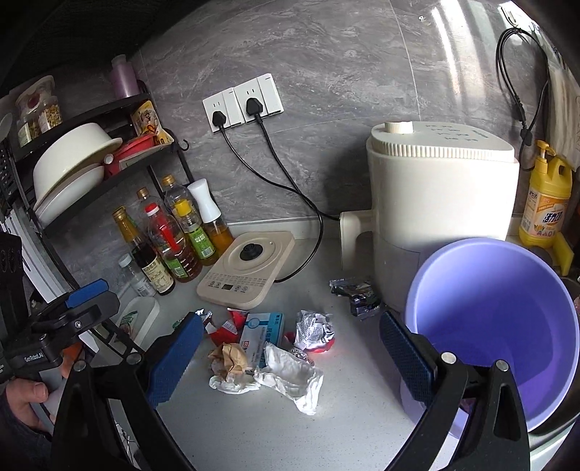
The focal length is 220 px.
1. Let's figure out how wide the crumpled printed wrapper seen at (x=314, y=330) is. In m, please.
0.054 m
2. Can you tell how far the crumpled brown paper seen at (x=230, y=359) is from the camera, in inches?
10.7 in
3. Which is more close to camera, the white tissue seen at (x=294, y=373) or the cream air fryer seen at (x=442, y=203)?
the cream air fryer
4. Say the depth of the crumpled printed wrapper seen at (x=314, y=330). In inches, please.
11.1 in
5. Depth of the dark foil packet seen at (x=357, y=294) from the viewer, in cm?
31.7 cm
